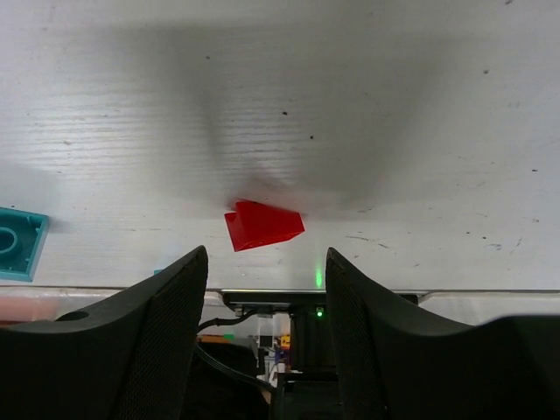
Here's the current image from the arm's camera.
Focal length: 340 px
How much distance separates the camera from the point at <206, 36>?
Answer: 8 cm
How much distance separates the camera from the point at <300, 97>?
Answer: 10 cm
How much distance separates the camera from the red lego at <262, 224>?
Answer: 16 cm
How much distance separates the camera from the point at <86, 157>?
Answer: 13 cm
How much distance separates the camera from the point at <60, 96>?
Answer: 10 cm
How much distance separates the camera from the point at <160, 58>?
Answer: 8 cm
